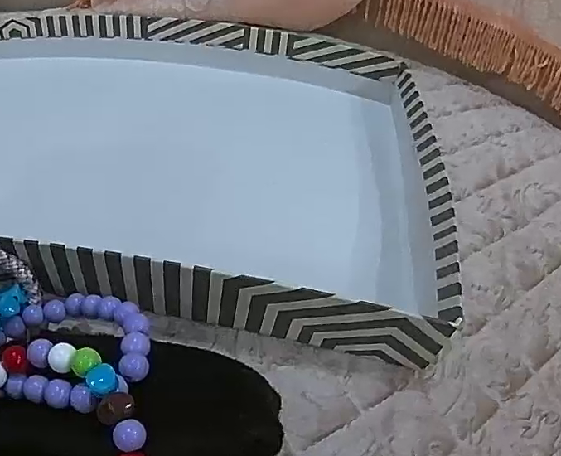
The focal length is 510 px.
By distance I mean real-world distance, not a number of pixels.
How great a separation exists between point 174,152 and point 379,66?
0.543 feet

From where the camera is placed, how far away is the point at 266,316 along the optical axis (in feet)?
0.64

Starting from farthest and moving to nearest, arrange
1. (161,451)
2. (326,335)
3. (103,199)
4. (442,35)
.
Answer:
(442,35) → (103,199) → (326,335) → (161,451)

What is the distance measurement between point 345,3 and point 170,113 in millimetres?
202

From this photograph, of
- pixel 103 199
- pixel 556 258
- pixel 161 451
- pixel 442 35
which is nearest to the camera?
pixel 161 451

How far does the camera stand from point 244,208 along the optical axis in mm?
258

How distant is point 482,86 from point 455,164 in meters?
0.16

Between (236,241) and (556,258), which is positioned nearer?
(236,241)

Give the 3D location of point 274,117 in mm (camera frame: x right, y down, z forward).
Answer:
(-1, -71, 323)

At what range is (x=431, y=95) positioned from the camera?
400 mm

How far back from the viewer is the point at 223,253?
0.767 feet

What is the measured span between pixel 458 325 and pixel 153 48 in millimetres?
280

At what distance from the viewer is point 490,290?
0.26 metres

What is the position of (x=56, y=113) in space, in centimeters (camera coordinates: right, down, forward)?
(-13.4, -7.9, 30.0)

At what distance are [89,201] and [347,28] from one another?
11.87 inches

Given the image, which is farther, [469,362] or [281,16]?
[281,16]

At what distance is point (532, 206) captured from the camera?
0.32 m

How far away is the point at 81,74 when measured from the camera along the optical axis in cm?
33.8

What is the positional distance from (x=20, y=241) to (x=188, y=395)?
9.0 centimetres

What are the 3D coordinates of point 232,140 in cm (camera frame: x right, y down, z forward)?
(-2.6, -5.1, 29.7)

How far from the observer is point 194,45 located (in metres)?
0.35

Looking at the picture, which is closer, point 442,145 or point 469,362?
point 469,362

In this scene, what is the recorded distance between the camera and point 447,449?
0.616 ft
